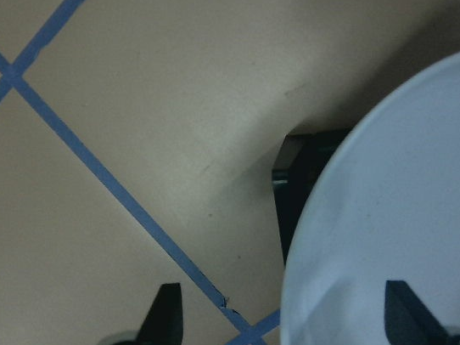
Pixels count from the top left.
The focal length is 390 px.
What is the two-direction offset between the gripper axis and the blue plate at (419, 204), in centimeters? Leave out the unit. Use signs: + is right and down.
(+6.7, -3.1)
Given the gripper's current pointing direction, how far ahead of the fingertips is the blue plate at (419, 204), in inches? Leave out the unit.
1.2
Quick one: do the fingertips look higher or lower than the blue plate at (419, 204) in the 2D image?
lower
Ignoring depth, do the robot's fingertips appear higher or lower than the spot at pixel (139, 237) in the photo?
lower
